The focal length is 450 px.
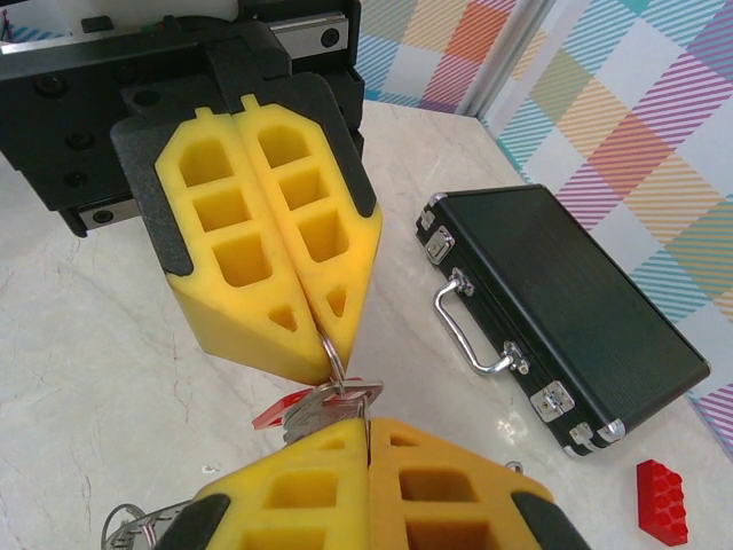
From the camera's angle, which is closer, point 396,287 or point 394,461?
point 394,461

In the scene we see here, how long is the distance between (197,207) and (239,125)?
2.2 centimetres

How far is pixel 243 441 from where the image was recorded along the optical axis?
12.79 inches

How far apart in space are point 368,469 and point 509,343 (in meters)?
0.397

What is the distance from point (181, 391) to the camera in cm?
33.2

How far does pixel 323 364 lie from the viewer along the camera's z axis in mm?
96

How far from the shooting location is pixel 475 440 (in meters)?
0.394

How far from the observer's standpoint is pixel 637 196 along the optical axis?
61.7cm

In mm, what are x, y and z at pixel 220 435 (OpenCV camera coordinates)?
(-101, 114, 322)

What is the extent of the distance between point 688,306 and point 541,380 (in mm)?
291

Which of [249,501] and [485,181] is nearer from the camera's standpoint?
[249,501]

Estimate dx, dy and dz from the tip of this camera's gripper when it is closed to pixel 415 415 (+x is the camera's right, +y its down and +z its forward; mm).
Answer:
(45, 85, 296)

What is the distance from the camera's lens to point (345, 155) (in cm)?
10.8

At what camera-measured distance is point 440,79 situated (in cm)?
81.4

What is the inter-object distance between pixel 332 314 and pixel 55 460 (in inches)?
10.95

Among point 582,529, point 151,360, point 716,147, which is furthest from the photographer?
point 716,147

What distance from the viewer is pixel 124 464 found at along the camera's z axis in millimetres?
289

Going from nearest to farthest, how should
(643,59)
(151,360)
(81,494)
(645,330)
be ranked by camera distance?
(81,494), (151,360), (645,330), (643,59)

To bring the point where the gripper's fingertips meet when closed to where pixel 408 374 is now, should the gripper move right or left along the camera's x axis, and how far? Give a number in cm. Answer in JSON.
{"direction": "right", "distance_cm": 4.2}

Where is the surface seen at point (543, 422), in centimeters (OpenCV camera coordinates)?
(17.6, 14.1, 43.3)

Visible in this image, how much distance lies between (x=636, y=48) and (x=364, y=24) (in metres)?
0.386

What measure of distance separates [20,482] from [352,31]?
309 mm

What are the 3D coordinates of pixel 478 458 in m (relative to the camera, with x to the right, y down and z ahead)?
(0.019, 0.030, 0.073)

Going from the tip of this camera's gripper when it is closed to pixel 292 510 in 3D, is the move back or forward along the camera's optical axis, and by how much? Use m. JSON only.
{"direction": "back", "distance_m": 0.031}

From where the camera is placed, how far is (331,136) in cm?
10.8

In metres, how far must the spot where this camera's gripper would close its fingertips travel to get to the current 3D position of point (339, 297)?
0.032

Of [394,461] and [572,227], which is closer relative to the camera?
[394,461]
